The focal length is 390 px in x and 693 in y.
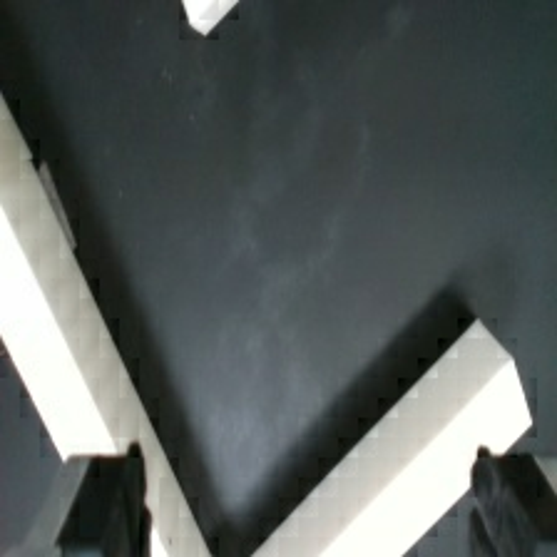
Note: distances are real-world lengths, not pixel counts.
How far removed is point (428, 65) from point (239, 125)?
0.279 feet

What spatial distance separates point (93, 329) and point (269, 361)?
0.080 m

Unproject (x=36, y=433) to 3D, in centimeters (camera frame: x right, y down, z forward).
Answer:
(-11.9, 4.4, 19.1)

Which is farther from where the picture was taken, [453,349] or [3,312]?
[453,349]

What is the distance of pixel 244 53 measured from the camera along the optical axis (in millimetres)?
171

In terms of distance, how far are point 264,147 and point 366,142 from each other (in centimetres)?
4.6

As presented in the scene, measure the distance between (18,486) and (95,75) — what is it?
12.1 cm

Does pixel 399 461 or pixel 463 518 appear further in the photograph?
pixel 463 518

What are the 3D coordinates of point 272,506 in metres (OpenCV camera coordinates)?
(-0.005, 0.067, 0.201)

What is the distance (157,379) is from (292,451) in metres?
0.069

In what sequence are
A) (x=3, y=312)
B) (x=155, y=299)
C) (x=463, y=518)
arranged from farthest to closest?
(x=463, y=518) > (x=155, y=299) > (x=3, y=312)

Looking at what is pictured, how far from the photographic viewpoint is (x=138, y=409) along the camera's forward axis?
187mm

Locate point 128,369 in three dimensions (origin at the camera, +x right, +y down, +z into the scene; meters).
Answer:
(-0.074, 0.026, 0.189)

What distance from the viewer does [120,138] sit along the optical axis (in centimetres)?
17.4

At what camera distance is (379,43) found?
17.3 centimetres

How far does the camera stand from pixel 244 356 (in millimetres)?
190

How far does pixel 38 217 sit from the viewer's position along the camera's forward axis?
0.165 m

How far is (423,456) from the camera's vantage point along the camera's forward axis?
17.2 centimetres

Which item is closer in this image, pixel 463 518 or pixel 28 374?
pixel 28 374

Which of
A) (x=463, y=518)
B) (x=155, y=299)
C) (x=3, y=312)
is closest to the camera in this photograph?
(x=3, y=312)

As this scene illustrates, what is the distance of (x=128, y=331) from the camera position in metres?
0.186

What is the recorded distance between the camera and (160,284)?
18.4 centimetres

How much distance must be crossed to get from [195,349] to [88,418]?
0.048 metres
